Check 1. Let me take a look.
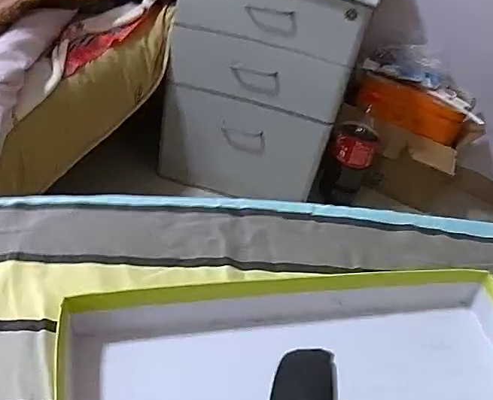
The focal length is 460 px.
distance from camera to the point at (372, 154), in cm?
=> 111.3 cm
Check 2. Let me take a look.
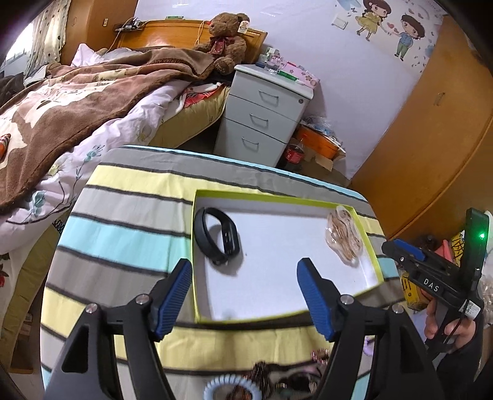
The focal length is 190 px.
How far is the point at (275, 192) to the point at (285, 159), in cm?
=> 88.2 cm
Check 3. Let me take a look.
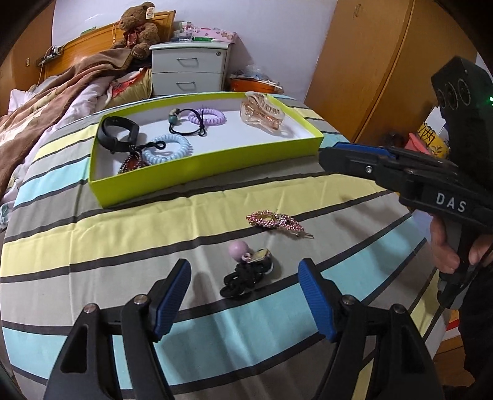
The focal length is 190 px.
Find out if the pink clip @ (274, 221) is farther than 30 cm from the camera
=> no
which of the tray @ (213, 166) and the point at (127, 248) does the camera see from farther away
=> the tray @ (213, 166)
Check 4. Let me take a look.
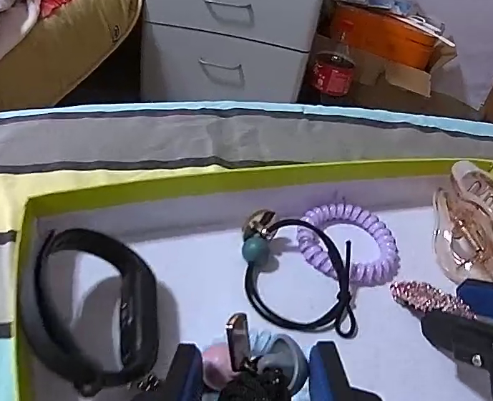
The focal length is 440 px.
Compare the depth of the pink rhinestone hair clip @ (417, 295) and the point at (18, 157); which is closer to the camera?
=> the pink rhinestone hair clip @ (417, 295)
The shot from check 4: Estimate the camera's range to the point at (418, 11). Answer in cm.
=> 117.9 cm
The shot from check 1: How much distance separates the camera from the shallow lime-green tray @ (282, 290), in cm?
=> 25.5 cm
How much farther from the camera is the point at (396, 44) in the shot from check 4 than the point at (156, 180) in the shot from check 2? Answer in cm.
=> 81.9 cm
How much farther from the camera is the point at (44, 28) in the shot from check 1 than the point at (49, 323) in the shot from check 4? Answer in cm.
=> 58.5 cm
